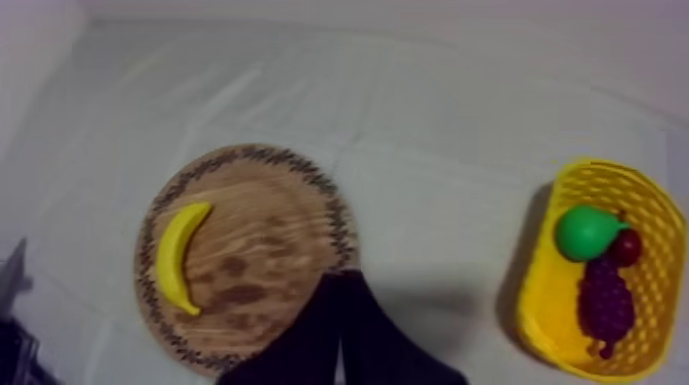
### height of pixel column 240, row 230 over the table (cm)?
0.0

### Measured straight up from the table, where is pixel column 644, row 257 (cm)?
3.1

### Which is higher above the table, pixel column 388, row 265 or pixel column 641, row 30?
pixel column 641, row 30

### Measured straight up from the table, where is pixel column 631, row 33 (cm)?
10.9

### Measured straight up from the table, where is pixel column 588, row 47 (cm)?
6.3

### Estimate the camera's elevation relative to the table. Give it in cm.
45.1

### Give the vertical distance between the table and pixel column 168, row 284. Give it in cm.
2.9

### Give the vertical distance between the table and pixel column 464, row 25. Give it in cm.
4.2

